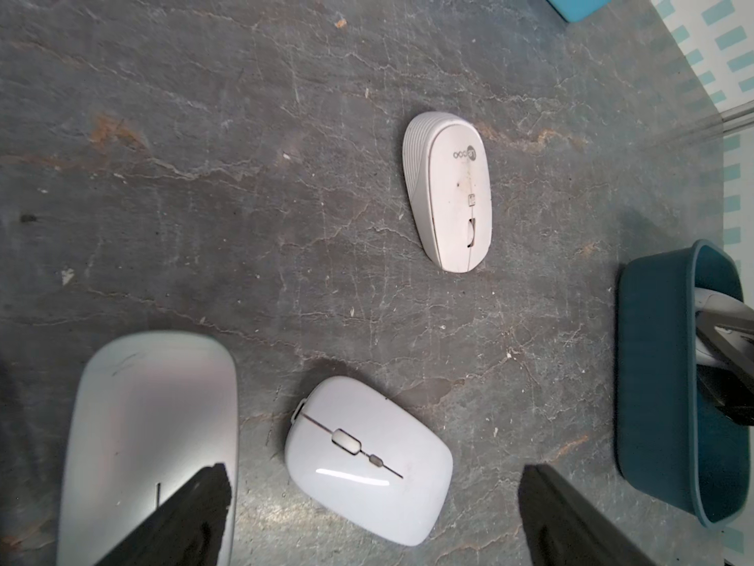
Question for the scene: gripper goes 100 millimetres ahead in its facing direction — is the white mouse at (369, 462) still beyond it? no
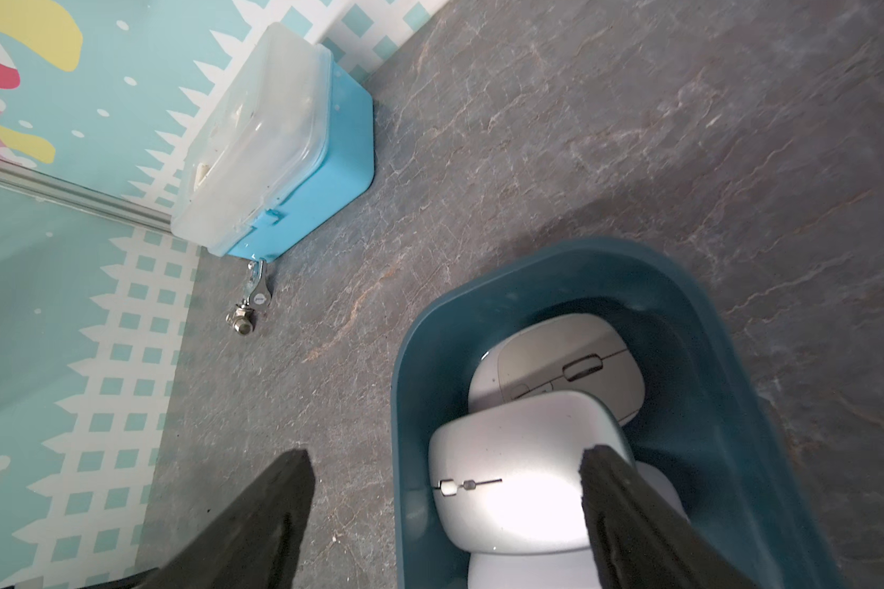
Question for the scene: gripper goes 77 millimetres ahead in its facing direction — is the dark teal storage box at (699, 432) still beyond it? no
